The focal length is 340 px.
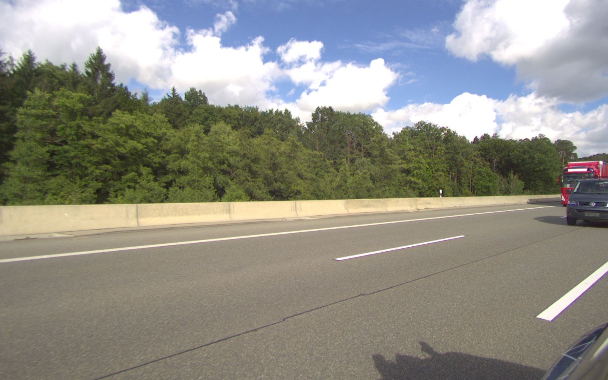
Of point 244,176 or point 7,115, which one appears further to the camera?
point 244,176

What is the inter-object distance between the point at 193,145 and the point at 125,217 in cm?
2770

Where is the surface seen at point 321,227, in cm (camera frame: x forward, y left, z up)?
(1226, -64, -130)

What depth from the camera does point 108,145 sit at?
3225cm

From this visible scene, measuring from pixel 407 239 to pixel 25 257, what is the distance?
29.6ft

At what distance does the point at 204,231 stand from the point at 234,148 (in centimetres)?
3972

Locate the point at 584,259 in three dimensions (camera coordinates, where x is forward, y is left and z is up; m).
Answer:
(7.17, -5.94, -1.42)

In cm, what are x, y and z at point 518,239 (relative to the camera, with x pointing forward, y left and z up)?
(993, -630, -139)

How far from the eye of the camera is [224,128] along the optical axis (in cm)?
6132

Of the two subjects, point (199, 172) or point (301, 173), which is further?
point (301, 173)

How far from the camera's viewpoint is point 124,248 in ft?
25.8

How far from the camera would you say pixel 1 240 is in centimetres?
883

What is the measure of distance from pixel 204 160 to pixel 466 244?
33.4 m

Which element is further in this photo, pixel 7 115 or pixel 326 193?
pixel 326 193

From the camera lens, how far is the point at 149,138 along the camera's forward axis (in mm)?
40022

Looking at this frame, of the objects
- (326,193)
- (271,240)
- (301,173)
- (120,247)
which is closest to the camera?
(120,247)

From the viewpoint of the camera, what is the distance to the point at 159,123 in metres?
49.9

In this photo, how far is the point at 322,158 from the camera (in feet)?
213

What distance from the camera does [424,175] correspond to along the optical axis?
258ft

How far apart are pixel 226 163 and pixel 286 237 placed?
37246 mm

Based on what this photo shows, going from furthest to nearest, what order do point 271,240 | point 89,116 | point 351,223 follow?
1. point 89,116
2. point 351,223
3. point 271,240

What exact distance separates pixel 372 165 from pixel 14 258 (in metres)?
58.8

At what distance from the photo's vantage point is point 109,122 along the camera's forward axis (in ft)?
120
